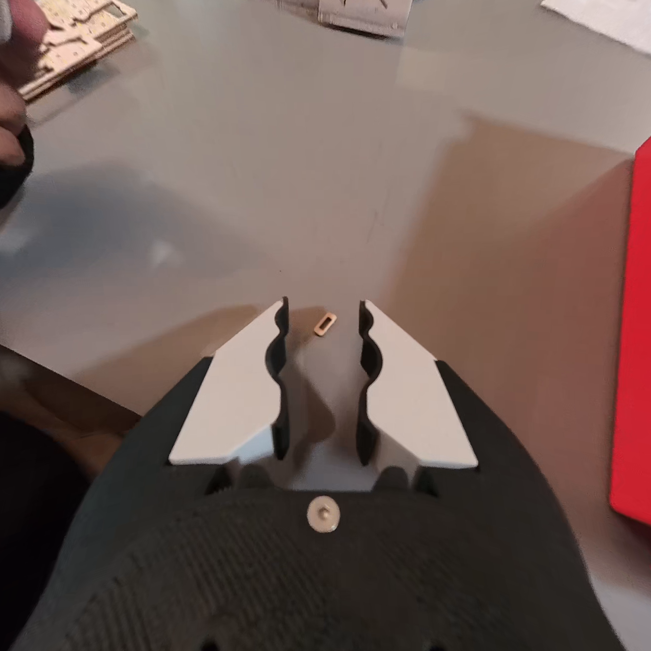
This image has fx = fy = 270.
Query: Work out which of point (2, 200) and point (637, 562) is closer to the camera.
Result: Point (637, 562).
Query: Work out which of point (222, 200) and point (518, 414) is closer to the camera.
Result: Point (518, 414).
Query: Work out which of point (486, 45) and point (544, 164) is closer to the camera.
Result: Point (544, 164).
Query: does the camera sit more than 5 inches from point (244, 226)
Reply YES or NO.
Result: YES.
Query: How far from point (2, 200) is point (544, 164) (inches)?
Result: 14.5 inches.
